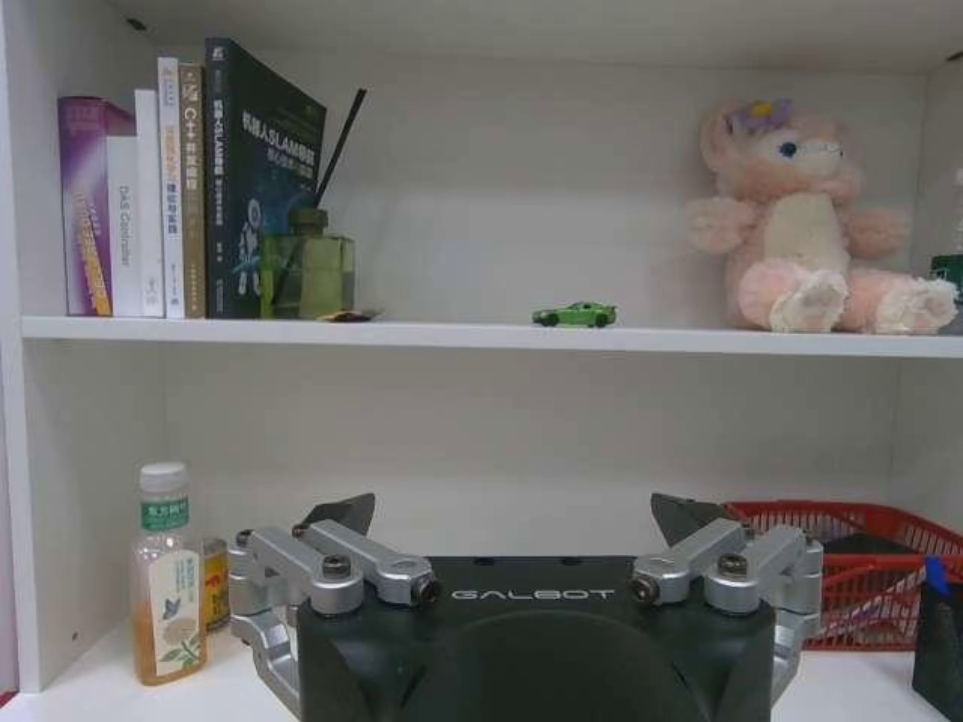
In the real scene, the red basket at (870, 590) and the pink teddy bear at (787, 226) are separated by 0.397 m, point to point.
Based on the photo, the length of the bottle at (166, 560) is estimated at 0.207 m.
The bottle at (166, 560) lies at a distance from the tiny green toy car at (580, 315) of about 0.451 m.
